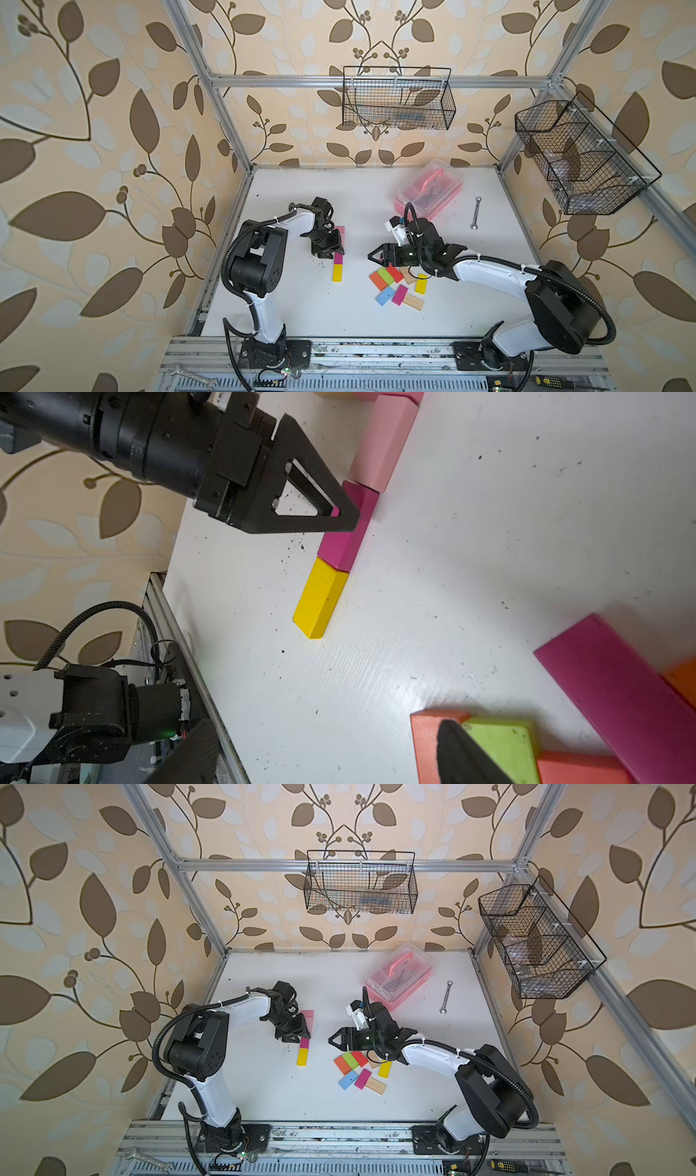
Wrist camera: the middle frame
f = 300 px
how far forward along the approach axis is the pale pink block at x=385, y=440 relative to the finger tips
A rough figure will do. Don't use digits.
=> sixteen centimetres
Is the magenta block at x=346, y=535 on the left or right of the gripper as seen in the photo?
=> right
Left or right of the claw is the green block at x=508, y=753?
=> right
